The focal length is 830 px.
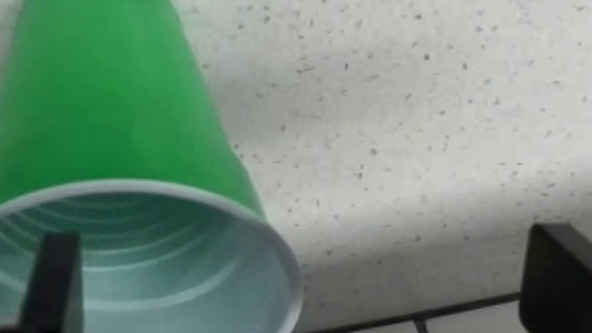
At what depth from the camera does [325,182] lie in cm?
35.9

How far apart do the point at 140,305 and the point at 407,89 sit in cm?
15.4

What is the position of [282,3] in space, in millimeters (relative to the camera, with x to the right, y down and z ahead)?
(-5, -56, 291)

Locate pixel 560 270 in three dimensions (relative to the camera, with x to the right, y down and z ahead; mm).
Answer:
(45, 18, 155)

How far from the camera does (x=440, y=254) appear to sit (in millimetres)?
406

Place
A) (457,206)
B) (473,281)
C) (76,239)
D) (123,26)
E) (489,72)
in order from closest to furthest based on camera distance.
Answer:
(76,239), (123,26), (489,72), (457,206), (473,281)

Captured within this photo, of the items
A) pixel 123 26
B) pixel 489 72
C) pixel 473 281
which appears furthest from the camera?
pixel 473 281

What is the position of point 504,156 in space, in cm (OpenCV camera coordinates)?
(8.5, -0.4, 36.6)

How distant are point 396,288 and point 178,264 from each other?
21.7 centimetres

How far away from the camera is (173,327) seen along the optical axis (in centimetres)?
21.9

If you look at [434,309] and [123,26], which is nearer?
[123,26]

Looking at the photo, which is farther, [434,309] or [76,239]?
[434,309]

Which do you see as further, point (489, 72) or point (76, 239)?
point (489, 72)

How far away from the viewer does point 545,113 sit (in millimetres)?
352

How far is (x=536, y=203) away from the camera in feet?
1.28

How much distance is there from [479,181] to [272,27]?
12.8cm

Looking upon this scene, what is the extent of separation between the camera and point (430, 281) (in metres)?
0.42

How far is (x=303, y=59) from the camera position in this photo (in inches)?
12.18

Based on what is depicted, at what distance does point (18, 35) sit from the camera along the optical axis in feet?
0.80

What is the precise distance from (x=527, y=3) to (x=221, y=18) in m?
0.11

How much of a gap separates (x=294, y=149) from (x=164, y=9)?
0.10 metres

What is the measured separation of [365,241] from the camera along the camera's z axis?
0.39 meters

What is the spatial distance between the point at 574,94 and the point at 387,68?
79 mm
